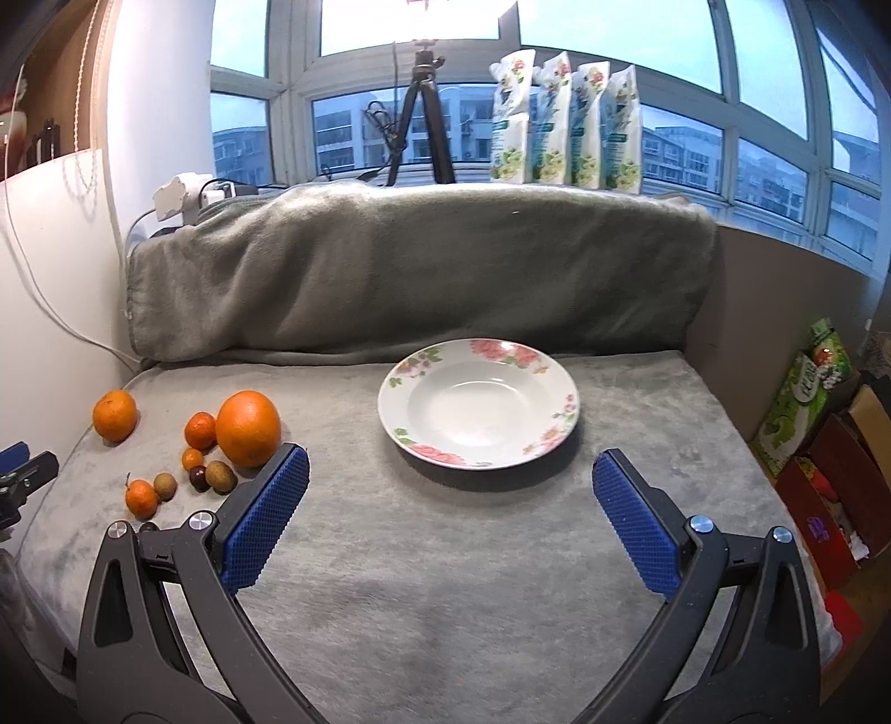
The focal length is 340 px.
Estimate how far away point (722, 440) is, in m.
0.253
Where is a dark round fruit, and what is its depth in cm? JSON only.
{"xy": [196, 476], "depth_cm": 23.4}
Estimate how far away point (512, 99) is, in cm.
40.5
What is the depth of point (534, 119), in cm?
42.8
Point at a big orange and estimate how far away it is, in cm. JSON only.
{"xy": [249, 426], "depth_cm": 25.0}
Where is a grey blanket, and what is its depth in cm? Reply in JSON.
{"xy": [344, 272], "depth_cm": 34.9}
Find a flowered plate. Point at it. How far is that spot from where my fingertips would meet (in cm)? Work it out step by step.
Where the fingertips would meet: pixel (450, 446), depth: about 12.9 cm
Flowered plate: pixel (462, 403), depth: about 33.2 cm
Forward = object depth - fingertip depth = 33.2 - 12.9 = 20.3 cm
Right of the fingertips: about 1.3 cm
Down from the fingertips: about 1.4 cm
Distance = sqrt(forward^2 + right^2 + down^2) = sqrt(20.3^2 + 1.3^2 + 1.4^2) = 20.4 cm
